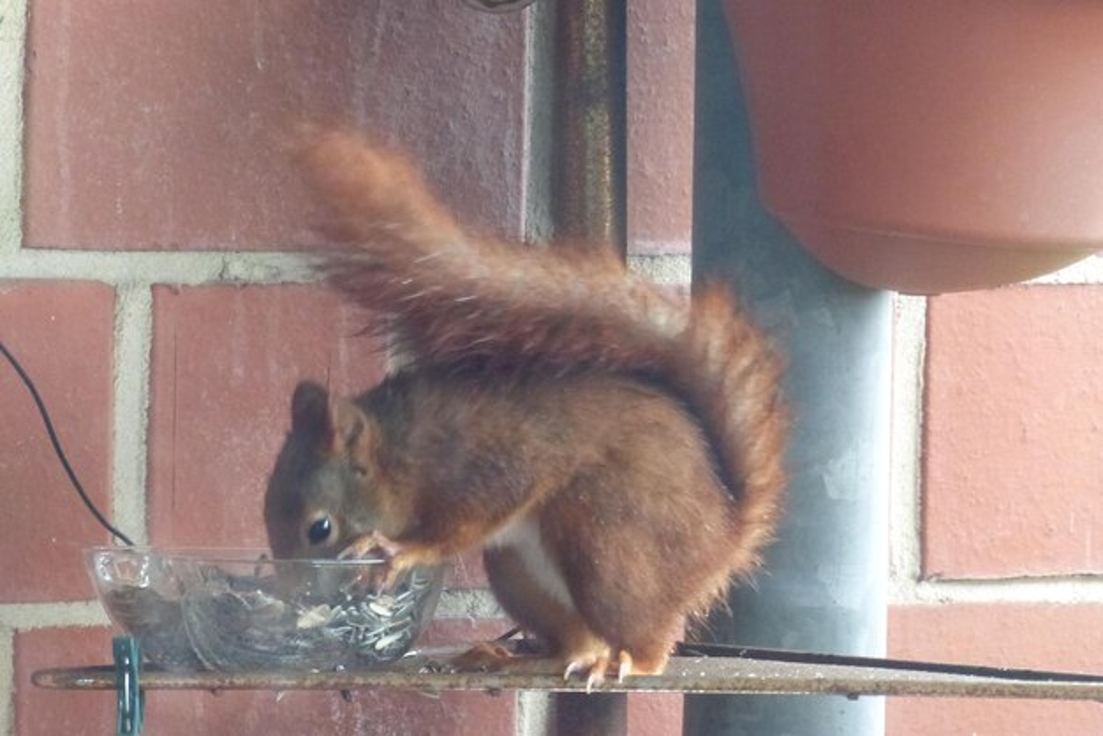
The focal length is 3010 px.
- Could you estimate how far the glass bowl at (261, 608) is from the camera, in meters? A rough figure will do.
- Approximately 0.98 meters.
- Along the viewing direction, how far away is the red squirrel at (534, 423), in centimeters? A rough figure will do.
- Approximately 103 centimeters.
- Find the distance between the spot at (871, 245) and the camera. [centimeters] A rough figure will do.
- Approximately 95 centimeters.
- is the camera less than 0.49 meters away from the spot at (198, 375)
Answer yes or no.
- No.
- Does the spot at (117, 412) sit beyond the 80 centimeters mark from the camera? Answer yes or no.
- Yes.
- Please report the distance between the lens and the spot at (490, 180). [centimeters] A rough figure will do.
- Approximately 112 centimeters.
